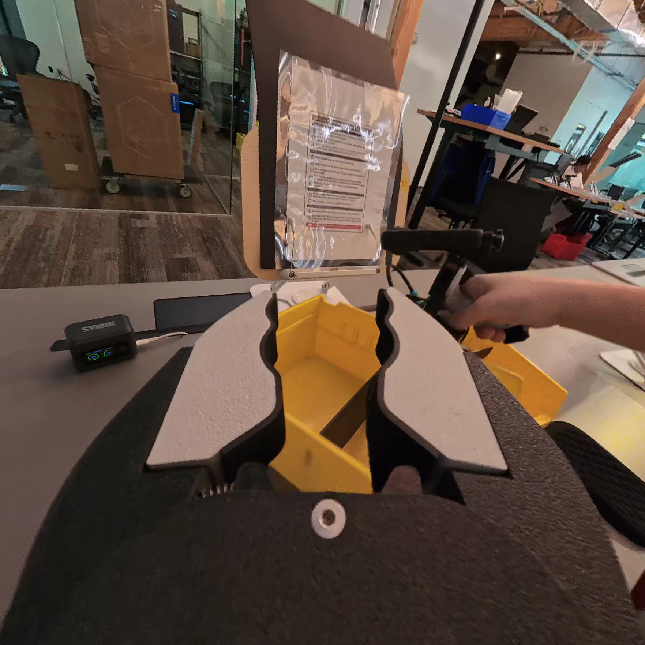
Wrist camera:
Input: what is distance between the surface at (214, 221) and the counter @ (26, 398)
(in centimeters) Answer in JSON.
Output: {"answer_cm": 253.7}
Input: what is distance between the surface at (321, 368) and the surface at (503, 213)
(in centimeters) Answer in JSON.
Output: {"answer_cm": 150.2}
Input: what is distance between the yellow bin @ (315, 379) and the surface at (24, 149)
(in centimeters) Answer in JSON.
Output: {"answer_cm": 445.3}
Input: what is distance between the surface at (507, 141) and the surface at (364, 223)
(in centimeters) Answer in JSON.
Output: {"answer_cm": 280.6}
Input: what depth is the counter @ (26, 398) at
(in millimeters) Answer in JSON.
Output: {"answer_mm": 395}
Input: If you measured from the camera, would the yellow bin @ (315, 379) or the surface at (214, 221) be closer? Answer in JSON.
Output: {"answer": "yellow bin @ (315, 379)"}
